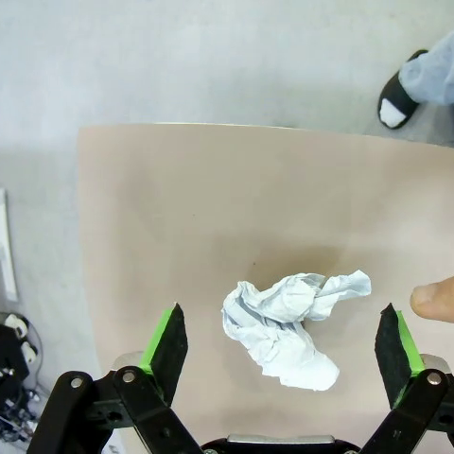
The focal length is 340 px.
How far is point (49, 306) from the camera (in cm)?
121.6
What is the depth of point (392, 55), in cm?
88.8
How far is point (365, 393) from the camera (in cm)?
20.0
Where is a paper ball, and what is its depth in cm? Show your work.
Location: (284, 330)
Edge pixels: (295, 274), (300, 388)
Apparent size = sqrt((300 - 295)^2 + (388 - 274)^2) = 114 px
True size: about 5.4 cm
Distance = focal length * true size / apparent size = 340 * 5.4 / 114 = 16.1 cm
